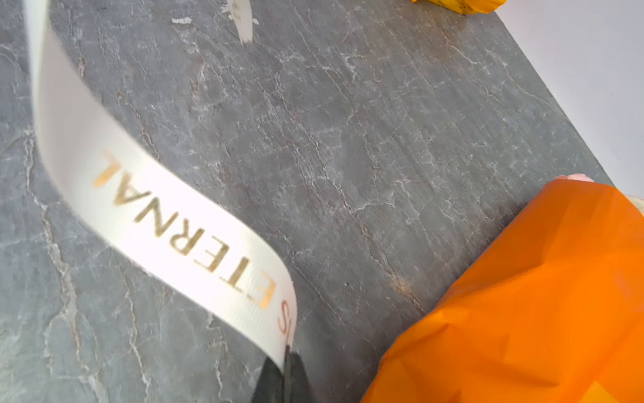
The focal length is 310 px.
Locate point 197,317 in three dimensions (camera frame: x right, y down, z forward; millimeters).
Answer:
(-74, 64, 177)

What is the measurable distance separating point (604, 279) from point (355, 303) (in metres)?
0.14

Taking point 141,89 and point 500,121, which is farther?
point 500,121

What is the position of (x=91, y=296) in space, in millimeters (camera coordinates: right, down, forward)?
(-127, 49, 158)

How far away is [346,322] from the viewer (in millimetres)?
217

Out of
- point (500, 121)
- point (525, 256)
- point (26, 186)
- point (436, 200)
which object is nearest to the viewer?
point (26, 186)

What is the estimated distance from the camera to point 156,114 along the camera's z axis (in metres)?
0.21

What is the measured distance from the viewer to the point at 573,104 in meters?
0.47

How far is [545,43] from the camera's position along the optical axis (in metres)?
0.49

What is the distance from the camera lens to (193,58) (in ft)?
0.81

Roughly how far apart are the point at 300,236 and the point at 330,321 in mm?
56

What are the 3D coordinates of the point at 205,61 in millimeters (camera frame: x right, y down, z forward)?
(-98, -110, 250)

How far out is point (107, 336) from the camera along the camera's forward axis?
154 millimetres

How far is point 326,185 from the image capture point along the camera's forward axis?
25.3cm

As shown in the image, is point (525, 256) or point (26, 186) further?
point (525, 256)

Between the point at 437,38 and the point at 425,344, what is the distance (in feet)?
1.17

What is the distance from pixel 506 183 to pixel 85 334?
1.237 ft

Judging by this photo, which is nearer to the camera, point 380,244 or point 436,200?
point 380,244

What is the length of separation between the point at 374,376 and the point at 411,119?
0.23 metres

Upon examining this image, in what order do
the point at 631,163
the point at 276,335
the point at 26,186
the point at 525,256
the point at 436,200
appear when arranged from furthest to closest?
the point at 631,163, the point at 436,200, the point at 525,256, the point at 26,186, the point at 276,335

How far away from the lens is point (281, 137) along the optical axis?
0.25 metres

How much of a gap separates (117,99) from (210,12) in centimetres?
12.3

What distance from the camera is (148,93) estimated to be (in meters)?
0.22
